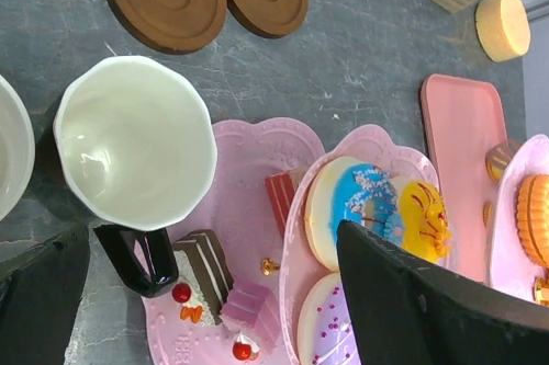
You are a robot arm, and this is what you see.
[request] I need the approach-axis distance from the fingertips to the orange round biscuit at (538, 206). Report lengths in cm. A rough figure will do.
[reply] It's 4 cm.
[request] Does the orange round biscuit at (538, 206) lie left or right of the jaws?
[reply] Right, no doubt.
